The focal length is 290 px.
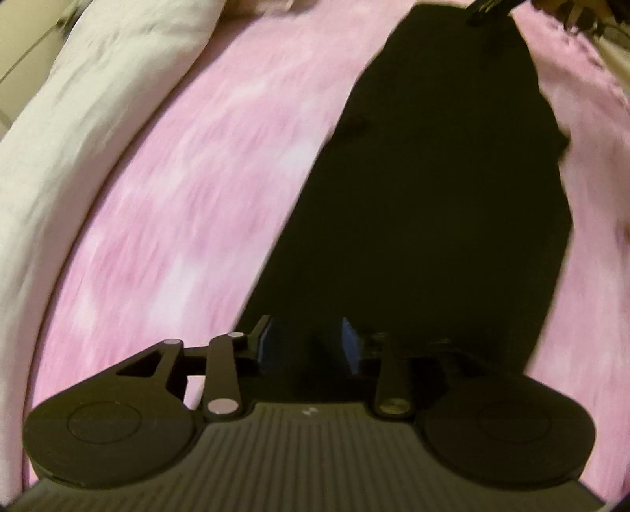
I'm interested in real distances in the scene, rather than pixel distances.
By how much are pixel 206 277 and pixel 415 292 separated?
21.0 cm

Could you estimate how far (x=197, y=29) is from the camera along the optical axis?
35.7cm

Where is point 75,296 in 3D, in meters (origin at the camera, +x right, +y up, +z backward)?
(-0.316, -0.049, -0.296)

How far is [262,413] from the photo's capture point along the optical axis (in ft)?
0.203

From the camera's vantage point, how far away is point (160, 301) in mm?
295

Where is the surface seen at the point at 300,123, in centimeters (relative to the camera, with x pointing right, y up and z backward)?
(-1.5, 17.4, -34.9)

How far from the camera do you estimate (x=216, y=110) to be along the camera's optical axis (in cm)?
37.8

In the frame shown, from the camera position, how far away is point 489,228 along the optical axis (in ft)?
0.738

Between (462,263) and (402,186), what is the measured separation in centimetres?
9.0

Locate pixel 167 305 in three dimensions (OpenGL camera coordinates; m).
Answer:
(-0.158, -0.050, -0.293)

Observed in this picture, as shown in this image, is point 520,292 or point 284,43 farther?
point 284,43

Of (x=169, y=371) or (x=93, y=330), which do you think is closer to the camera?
(x=169, y=371)

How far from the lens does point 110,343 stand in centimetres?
27.4

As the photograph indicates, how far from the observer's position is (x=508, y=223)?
222mm

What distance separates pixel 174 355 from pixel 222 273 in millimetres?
220

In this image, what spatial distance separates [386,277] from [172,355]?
7.04 inches

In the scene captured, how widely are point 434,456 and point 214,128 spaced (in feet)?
1.381

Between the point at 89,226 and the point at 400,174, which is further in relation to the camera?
the point at 89,226

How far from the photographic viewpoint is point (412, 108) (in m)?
0.289

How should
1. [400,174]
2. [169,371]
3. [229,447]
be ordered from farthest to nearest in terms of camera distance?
[400,174]
[169,371]
[229,447]

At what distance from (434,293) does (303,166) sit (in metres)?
0.204

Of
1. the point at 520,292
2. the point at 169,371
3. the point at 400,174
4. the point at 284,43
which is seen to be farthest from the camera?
the point at 284,43

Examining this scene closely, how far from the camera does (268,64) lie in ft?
1.337
